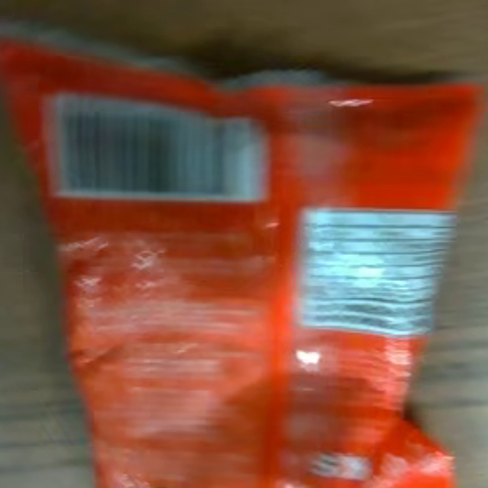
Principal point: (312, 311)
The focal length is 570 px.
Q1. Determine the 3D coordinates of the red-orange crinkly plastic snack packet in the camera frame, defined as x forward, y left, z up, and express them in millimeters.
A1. (139, 15, 29)

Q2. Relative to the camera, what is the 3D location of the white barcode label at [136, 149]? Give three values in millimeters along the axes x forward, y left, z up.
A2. (137, 43, 40)

